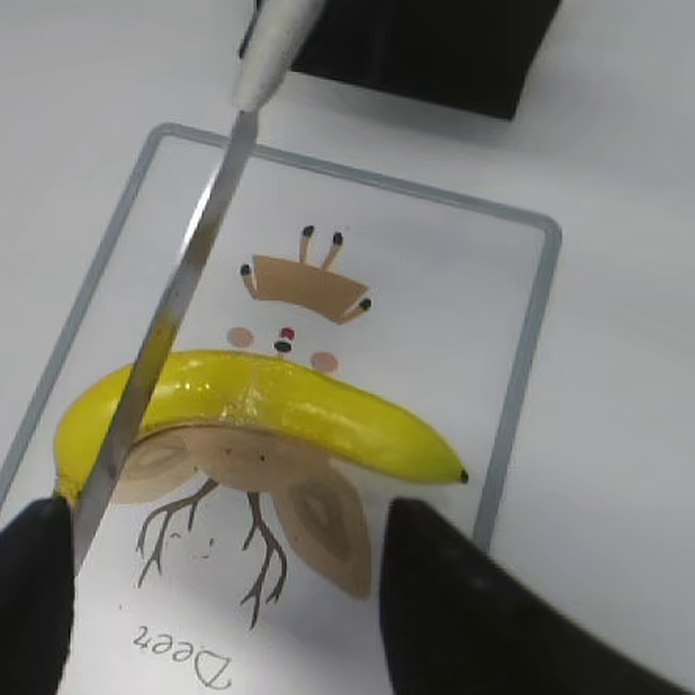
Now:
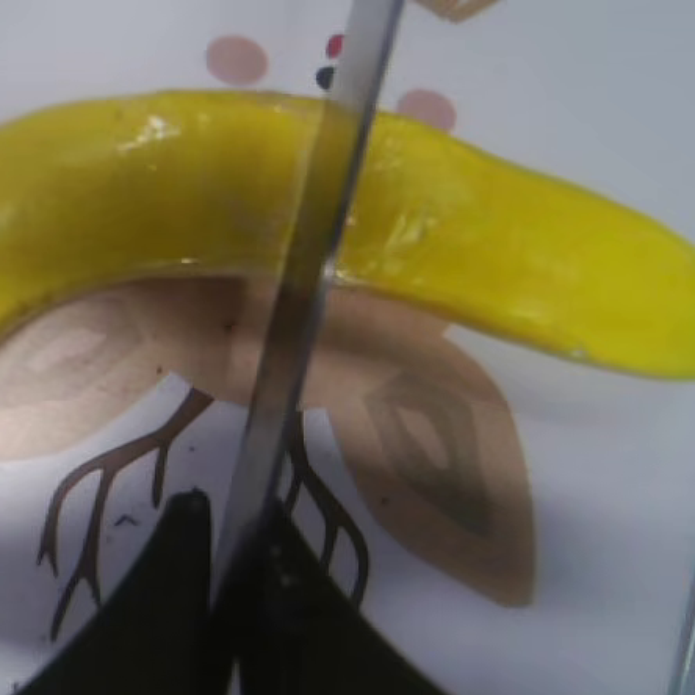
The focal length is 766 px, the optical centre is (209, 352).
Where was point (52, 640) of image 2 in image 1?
[138, 587]
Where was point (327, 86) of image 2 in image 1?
[279, 349]
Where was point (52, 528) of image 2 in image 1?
[143, 535]
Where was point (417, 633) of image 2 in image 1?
[309, 607]
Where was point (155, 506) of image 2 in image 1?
[189, 530]
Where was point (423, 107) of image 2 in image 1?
[322, 359]
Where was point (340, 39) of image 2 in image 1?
[287, 330]
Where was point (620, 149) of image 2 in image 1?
[418, 381]
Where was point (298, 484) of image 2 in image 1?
[255, 527]
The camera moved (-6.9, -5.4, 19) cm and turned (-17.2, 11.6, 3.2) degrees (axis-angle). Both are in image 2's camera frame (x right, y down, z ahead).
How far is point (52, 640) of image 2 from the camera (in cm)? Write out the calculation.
Match in image 1: (138, 587)
Lens distortion: small
Without the rotation = (138, 587) rotated by (17.2, -11.6, -3.2) degrees = (-11, 362)
Shift in y = 362 - 640 = -278 px
Pixels from centre = 362 - 352 = 10 px
Depth = (focal length * move down - pixels from centre * move ahead) / shift = (766 * (-5.4) - 10 * 19) / (-278) = (-4136.4 - 190) / (-278) = -4326.4 / (-278) = 15.6 cm
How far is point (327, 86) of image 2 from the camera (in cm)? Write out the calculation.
Match in image 1: (279, 349)
Lens distortion: small
Without the rotation = (279, 349) rotated by (17.2, -11.6, -3.2) degrees = (115, 111)
Shift in x = 115 - 327 = -212 px
Pixels from centre = 115 - 209 = -94 px
Depth = (focal length * move right - pixels from centre * move ahead) / shift = (766 * (-6.9) - (-94) * 19) / (-212) = (-5285.4 - (-1786)) / (-212) = -3499.4 / (-212) = 16.5 cm
